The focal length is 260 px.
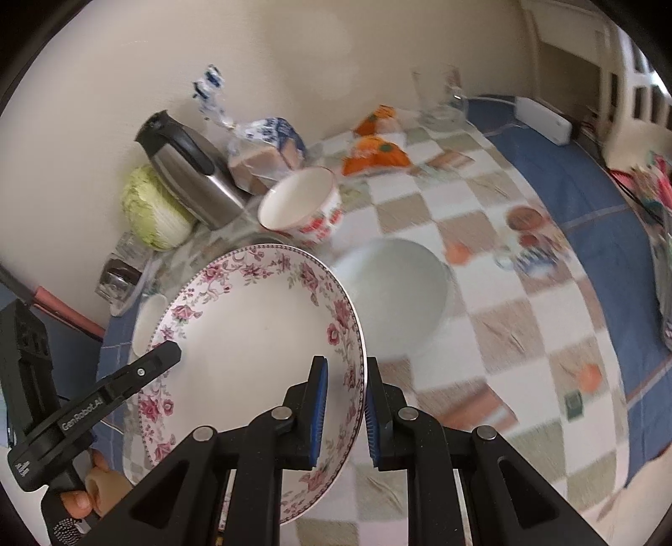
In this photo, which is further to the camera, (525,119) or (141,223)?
(141,223)

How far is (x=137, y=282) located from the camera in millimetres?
535

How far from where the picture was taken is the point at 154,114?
0.270 m

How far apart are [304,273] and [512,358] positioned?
195 millimetres

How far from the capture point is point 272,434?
0.067 m

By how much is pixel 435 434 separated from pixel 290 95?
568mm

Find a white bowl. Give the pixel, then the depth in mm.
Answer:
(399, 294), 245 mm

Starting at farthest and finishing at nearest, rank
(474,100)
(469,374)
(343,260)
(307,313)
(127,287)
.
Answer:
(127,287) → (474,100) → (343,260) → (469,374) → (307,313)

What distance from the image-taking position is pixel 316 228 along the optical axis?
30.2 cm

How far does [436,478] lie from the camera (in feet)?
0.161

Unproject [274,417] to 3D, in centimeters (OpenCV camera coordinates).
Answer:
(-2.1, 3.9, 7.4)

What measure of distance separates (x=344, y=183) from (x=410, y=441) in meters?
0.387

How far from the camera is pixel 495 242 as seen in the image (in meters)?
0.246

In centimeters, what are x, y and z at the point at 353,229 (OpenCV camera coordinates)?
(1.6, -8.7, 33.1)

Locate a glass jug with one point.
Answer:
[441, 93]

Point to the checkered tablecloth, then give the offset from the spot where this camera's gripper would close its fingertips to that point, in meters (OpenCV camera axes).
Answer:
[504, 328], offset (0.153, -0.006, 0.077)

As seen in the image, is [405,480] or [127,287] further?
[127,287]

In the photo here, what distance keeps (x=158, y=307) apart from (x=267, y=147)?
334mm

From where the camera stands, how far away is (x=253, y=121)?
0.430m

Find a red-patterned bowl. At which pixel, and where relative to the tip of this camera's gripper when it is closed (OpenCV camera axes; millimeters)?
(300, 206), offset (-61, -172, 241)

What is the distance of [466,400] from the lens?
0.639 ft
